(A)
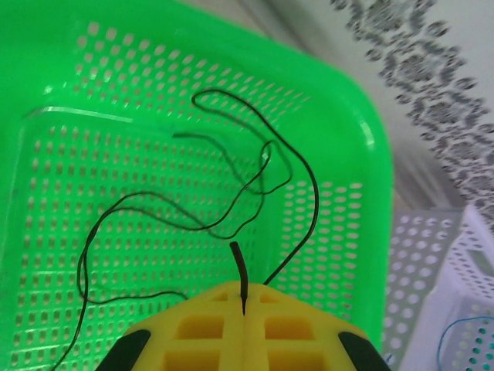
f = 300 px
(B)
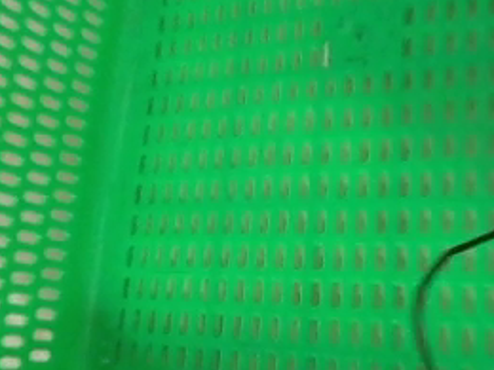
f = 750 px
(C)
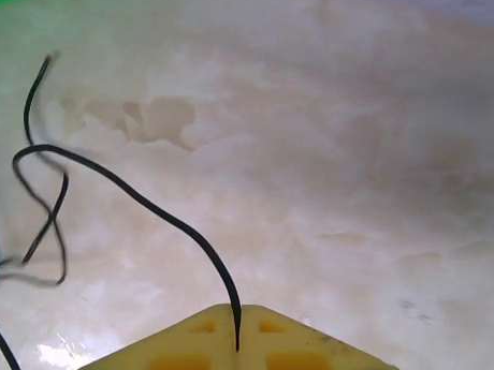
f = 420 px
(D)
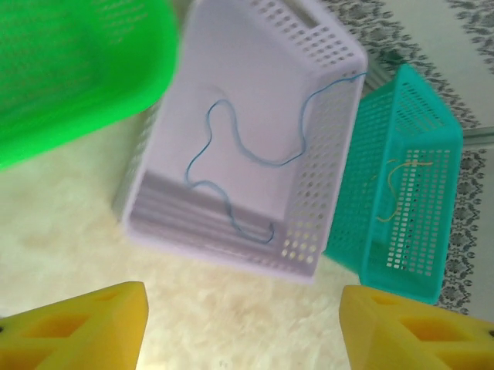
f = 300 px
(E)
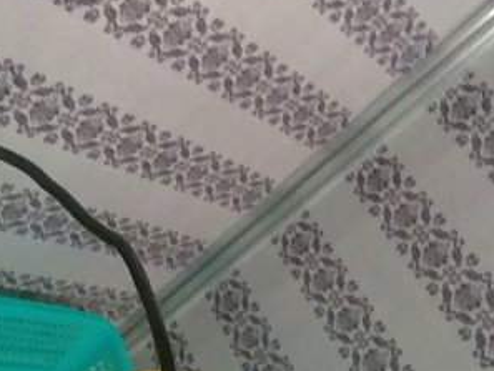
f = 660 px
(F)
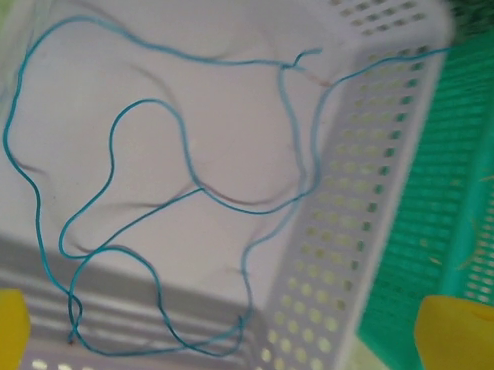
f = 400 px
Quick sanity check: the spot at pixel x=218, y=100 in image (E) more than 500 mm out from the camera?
yes
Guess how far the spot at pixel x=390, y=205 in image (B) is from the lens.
Around 238 mm.
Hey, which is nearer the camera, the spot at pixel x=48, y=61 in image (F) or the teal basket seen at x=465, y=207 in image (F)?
The spot at pixel x=48, y=61 in image (F) is nearer the lens.
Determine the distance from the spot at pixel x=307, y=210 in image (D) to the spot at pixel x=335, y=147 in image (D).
Roughly 96 mm in a straight line.
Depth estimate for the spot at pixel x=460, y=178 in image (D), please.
Roughly 705 mm from the viewpoint.
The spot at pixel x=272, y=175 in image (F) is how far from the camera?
About 322 mm.
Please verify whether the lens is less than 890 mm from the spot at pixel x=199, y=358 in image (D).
yes
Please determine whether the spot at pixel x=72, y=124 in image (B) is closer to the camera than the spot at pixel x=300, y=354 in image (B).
no
